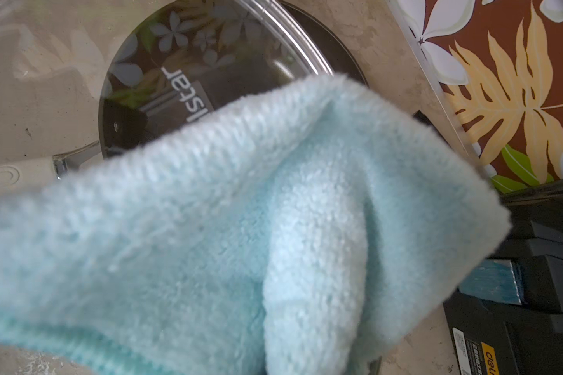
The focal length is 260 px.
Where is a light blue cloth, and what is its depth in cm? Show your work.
Position in the image: (210, 241)
Opposite edges: (68, 359), (487, 183)
Size in pixels = √((487 - 68)² + (359 - 183)²) = 454 px
Actual size ≈ 10.0 cm
Distance = focal length · actual size / size in pixels = 260 · 10.0 / 454 = 5.7 cm
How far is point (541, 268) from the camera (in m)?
0.27
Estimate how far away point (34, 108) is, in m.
0.33
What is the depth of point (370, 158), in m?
0.07
